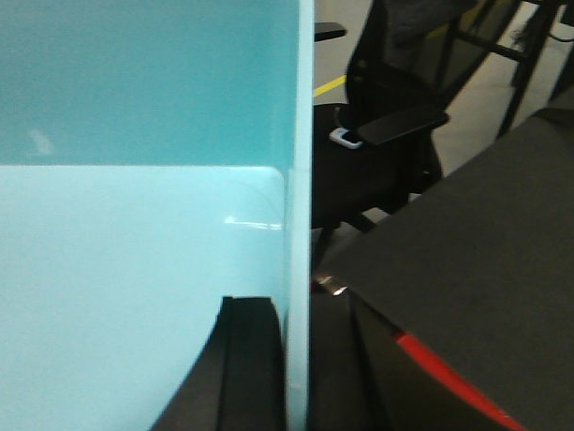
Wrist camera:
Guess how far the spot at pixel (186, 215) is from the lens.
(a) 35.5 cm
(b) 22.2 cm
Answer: b
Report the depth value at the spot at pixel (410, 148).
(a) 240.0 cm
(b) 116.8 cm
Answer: b
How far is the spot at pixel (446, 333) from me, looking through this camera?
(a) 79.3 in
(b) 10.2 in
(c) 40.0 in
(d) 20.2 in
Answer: d
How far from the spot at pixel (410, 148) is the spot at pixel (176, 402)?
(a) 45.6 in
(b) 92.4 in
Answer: a
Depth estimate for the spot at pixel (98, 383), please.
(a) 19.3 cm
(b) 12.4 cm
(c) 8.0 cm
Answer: a
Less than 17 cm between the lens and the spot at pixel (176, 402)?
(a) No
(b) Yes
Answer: b
